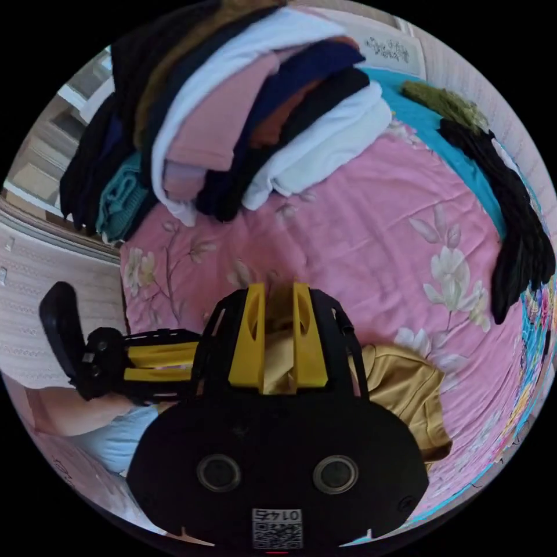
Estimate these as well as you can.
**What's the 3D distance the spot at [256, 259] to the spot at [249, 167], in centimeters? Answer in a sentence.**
In the real scene, the spot at [256, 259] and the spot at [249, 167] are separated by 12.1 centimeters, point to point.

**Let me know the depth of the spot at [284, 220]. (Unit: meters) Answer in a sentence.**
The range from the camera to the spot at [284, 220] is 0.219 meters.

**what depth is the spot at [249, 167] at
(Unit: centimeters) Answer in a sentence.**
From the viewpoint of this photo, the spot at [249, 167] is 17.1 centimeters away.

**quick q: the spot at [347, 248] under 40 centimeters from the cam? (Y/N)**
Y

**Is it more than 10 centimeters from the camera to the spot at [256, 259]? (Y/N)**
Y

